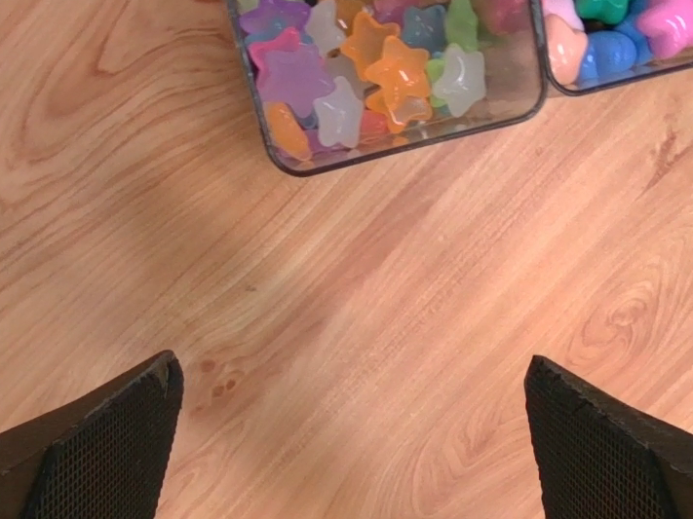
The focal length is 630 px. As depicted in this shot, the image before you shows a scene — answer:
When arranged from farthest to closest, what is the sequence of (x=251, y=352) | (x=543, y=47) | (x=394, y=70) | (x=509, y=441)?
(x=509, y=441) > (x=251, y=352) > (x=394, y=70) > (x=543, y=47)

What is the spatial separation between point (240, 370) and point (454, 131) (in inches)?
4.63

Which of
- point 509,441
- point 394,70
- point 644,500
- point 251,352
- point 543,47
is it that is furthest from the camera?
point 509,441

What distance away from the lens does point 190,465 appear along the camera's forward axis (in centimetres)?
24.5

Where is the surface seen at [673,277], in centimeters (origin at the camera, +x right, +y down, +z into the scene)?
(13.6, 0.7, 26.0)

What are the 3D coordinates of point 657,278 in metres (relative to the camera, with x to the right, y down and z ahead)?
(0.128, 0.008, 0.259)

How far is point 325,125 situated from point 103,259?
0.094 meters

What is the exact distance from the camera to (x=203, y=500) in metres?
0.248

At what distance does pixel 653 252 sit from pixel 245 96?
17.2 centimetres

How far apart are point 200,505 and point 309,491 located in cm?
4.4

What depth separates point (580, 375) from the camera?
0.860ft

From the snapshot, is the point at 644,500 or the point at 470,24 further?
the point at 470,24

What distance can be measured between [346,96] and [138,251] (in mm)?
92

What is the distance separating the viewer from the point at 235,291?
0.234 meters

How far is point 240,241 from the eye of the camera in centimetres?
23.1

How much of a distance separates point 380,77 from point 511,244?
0.086m

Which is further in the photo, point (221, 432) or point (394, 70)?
point (221, 432)

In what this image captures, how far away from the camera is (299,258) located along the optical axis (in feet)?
0.772

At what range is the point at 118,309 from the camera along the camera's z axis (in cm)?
22.9

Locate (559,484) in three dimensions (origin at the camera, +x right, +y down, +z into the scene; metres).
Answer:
(0.042, 0.044, 0.122)

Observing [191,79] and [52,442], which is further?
[191,79]

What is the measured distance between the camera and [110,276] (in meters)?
0.227

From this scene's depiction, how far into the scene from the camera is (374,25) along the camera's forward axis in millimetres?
206
